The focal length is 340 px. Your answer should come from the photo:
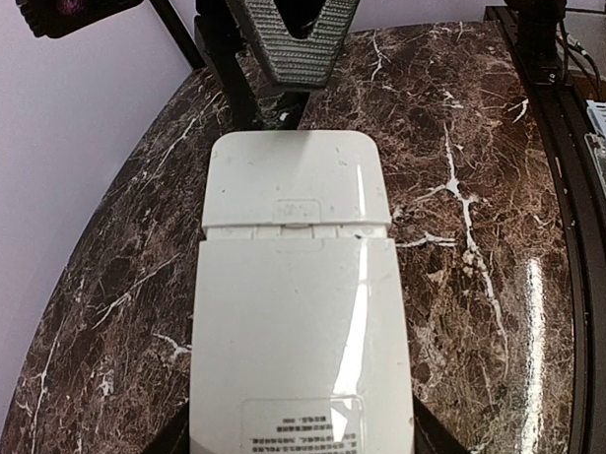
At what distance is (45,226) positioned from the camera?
482 millimetres

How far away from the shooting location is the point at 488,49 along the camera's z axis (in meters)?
0.434

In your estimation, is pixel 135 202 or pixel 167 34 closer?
pixel 135 202

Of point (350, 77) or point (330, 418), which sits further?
point (350, 77)

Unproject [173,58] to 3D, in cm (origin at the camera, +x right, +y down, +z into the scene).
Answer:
(-33.1, -43.7, 75.7)

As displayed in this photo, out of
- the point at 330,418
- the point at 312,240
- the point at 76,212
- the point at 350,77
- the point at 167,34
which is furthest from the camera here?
the point at 167,34

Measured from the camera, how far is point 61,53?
0.476m

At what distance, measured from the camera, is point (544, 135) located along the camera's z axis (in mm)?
313

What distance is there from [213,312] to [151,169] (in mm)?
543

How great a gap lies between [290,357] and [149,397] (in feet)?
1.026

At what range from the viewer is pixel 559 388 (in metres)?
0.185

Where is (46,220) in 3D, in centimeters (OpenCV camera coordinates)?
(-45.7, -1.4, 48.3)

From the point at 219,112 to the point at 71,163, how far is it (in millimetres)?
303

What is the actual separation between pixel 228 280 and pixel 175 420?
0.041 meters

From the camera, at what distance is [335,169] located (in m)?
0.096

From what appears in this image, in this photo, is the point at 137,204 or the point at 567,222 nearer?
the point at 567,222

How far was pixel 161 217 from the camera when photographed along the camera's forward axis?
0.459 metres

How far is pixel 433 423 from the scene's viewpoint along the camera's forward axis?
0.074 m

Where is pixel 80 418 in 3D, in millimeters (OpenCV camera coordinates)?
(-275, 237, 308)

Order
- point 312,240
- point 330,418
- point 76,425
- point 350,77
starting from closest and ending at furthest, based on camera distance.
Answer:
point 330,418 → point 312,240 → point 76,425 → point 350,77

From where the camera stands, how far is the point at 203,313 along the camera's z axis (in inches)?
3.17

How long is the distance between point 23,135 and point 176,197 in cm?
32.4

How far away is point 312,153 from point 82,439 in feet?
1.411
